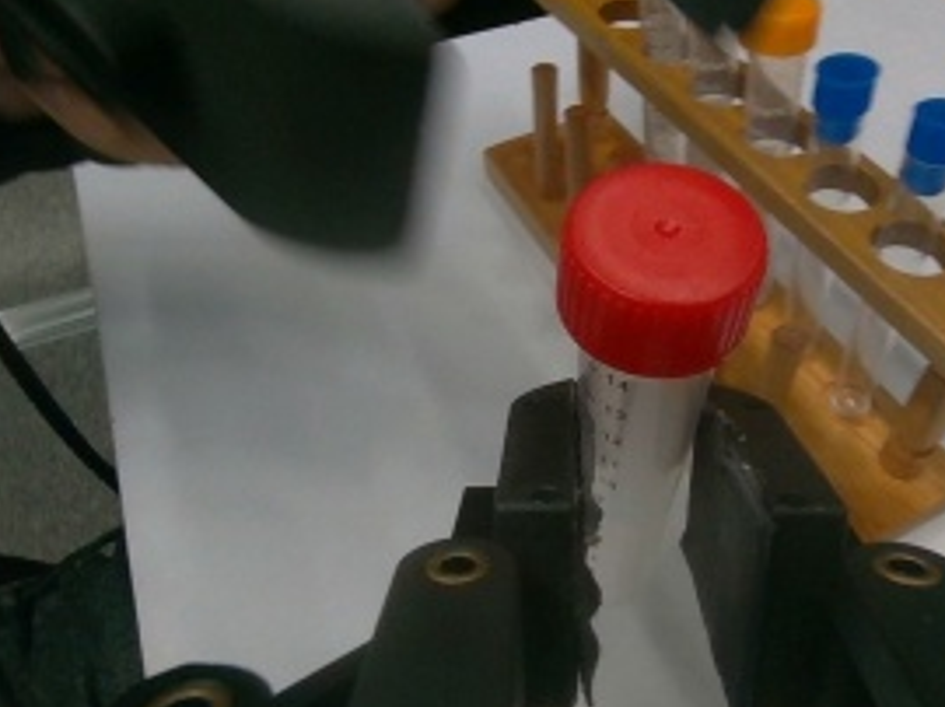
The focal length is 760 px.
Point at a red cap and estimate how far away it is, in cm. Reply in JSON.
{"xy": [663, 246], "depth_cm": 6.2}
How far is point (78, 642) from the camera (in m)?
0.300
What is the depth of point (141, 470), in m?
0.272
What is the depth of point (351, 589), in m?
0.243
